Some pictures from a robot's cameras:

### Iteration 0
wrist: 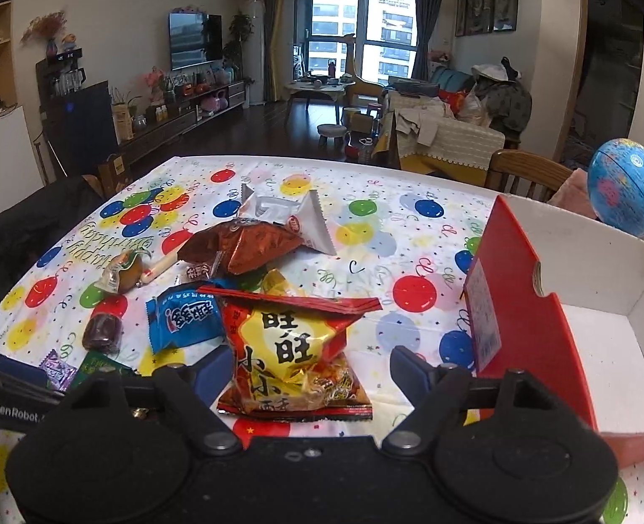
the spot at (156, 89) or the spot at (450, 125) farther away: The spot at (156, 89)
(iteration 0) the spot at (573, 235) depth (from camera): 23 centimetres
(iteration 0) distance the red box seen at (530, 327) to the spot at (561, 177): 79 centimetres

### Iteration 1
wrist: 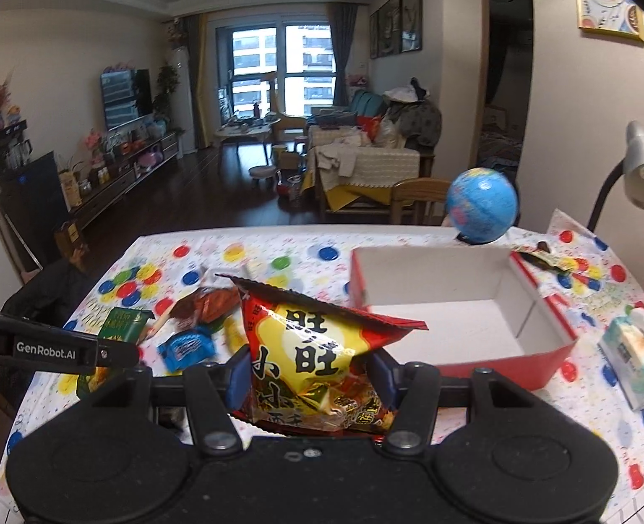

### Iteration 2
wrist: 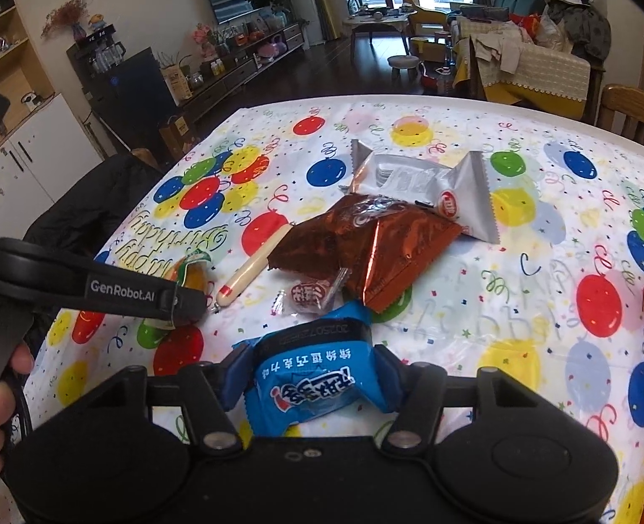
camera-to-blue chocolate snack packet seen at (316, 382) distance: 12 centimetres

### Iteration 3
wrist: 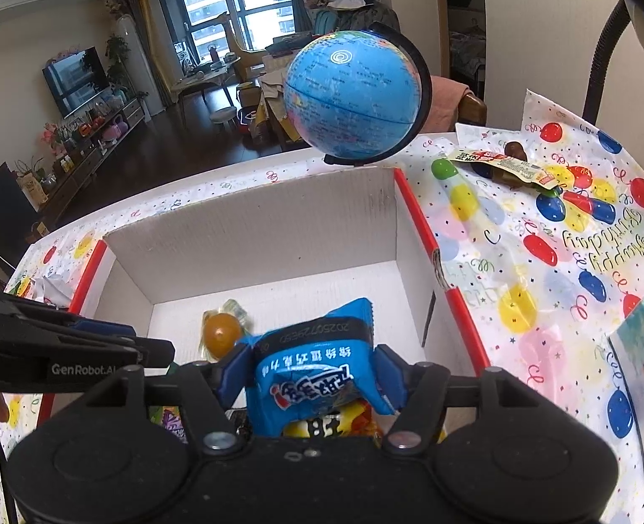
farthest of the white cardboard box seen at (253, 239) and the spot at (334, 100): The white cardboard box seen at (253, 239)
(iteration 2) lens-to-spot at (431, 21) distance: 298 centimetres
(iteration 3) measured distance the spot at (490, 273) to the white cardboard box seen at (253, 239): 23 centimetres
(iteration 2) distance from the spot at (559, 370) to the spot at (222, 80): 293 centimetres
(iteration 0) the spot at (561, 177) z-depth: 66 centimetres
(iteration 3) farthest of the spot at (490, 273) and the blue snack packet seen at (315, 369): The spot at (490, 273)
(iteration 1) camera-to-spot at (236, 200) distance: 275 centimetres
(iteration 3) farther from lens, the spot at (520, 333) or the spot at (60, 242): The spot at (60, 242)
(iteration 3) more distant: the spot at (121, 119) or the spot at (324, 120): The spot at (121, 119)
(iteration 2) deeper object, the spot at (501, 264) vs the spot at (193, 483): The spot at (501, 264)
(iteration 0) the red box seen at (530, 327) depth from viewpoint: 16 centimetres
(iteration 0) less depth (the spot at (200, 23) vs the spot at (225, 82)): The spot at (200, 23)
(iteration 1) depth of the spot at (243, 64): 416 centimetres
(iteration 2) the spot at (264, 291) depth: 22 centimetres
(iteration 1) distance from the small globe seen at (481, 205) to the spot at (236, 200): 255 centimetres
